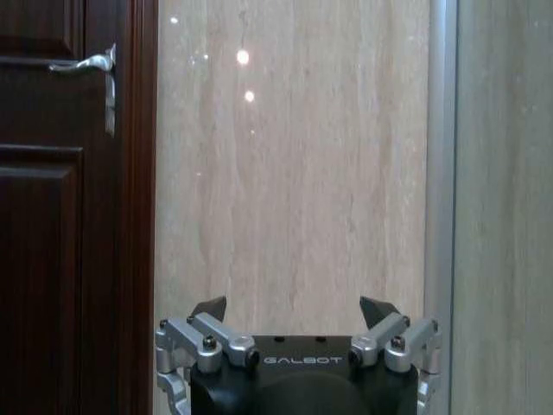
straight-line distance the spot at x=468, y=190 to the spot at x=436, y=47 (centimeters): 21
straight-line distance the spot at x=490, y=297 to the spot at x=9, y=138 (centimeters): 102
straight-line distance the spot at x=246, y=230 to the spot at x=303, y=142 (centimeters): 16
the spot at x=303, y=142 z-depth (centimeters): 53
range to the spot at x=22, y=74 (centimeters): 59
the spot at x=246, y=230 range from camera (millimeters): 519
